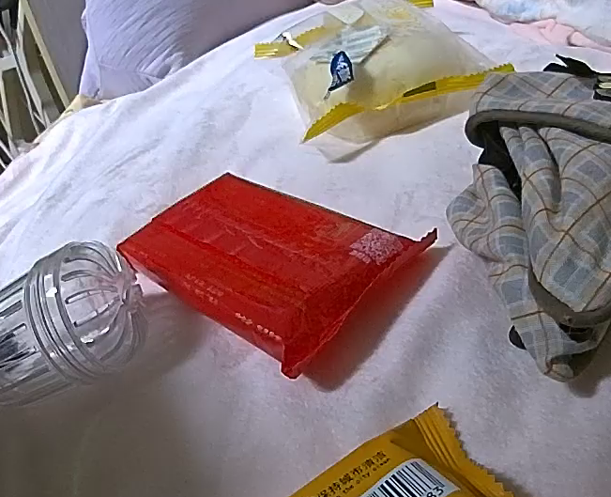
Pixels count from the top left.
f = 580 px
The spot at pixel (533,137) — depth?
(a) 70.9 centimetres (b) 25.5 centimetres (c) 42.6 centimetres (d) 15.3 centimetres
(d) 15.3 centimetres
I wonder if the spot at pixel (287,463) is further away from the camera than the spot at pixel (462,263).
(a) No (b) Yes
(a) No
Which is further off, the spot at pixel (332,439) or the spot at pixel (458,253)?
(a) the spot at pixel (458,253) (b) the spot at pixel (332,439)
(a) the spot at pixel (458,253)
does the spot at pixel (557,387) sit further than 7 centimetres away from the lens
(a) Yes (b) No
(a) Yes
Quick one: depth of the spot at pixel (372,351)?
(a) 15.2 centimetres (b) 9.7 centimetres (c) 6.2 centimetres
(a) 15.2 centimetres
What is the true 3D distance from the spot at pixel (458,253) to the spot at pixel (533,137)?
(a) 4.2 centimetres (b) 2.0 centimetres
(a) 4.2 centimetres
